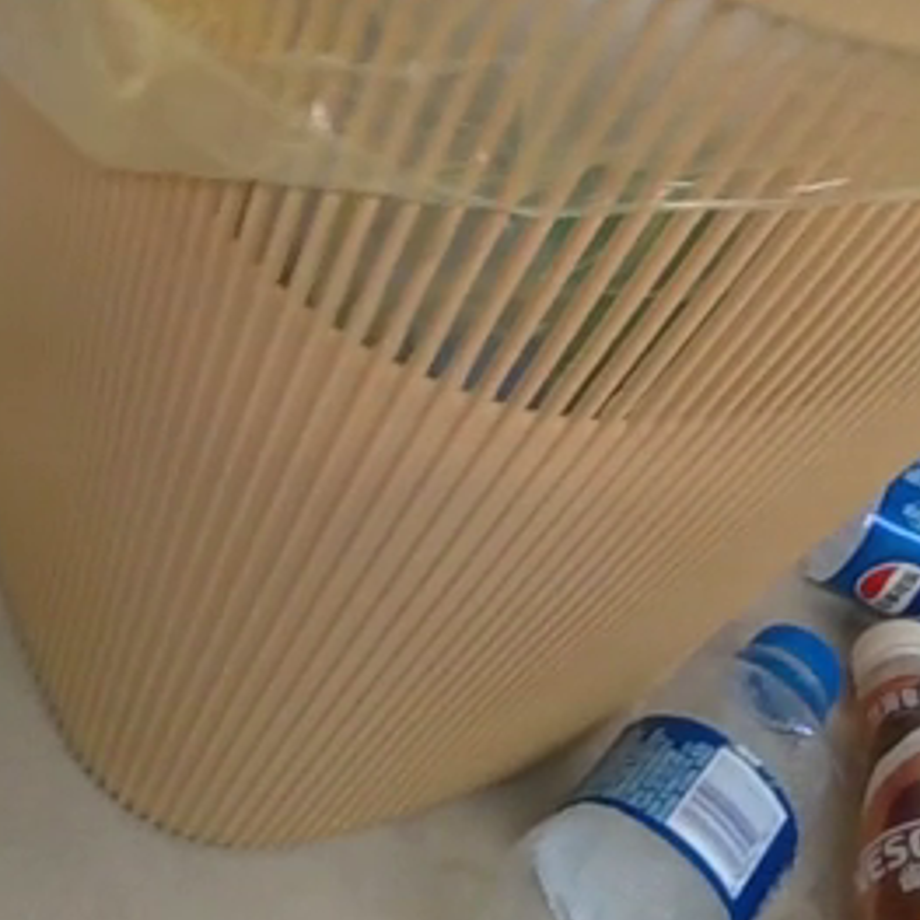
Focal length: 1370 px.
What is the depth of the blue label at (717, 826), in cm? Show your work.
Real size ~ 5.3 cm
Endpoints: (614, 742), (782, 879)
Size in pixels = sqrt((782 - 614)**2 + (879 - 742)**2) = 217 px
Depth = focal length * real size / size in pixels = 1370 * 5.3 / 217 = 33.5 cm
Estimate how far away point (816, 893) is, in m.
0.407
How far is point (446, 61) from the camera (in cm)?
17.1
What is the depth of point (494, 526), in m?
0.246
